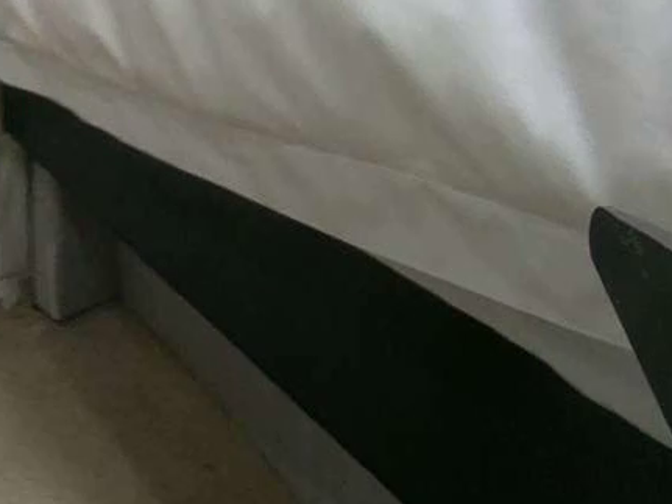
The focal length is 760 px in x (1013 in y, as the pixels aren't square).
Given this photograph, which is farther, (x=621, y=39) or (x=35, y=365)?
(x=35, y=365)

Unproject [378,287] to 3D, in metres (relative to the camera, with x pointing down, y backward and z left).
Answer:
(0.017, -0.501, -0.025)

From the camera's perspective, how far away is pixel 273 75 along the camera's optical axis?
456 millimetres

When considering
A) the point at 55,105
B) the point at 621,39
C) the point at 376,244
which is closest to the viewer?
the point at 621,39

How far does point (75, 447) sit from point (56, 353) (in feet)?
0.49

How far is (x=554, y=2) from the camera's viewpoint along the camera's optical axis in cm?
33.9

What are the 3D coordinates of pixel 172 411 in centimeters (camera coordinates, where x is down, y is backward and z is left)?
(14.1, -88.0, 19.5)

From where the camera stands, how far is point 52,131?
2.643 ft

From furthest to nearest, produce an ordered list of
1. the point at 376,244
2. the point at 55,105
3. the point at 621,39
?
1. the point at 55,105
2. the point at 376,244
3. the point at 621,39

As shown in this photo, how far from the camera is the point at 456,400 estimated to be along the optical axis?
0.47 meters

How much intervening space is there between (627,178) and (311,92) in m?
0.18

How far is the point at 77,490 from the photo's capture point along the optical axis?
760mm

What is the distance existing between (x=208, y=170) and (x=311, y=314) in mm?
109

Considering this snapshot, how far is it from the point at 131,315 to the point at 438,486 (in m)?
0.62

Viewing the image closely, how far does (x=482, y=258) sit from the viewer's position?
388mm

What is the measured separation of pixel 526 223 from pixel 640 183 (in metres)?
0.06

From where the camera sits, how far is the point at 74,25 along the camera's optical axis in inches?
24.27

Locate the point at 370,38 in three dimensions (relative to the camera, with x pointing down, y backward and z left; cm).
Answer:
(-8.4, -40.1, -1.7)

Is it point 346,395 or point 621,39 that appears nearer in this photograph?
point 621,39

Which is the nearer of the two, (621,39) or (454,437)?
(621,39)

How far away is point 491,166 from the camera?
0.37 m

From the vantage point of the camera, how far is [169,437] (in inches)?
33.32

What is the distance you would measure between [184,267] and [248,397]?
23.1 centimetres
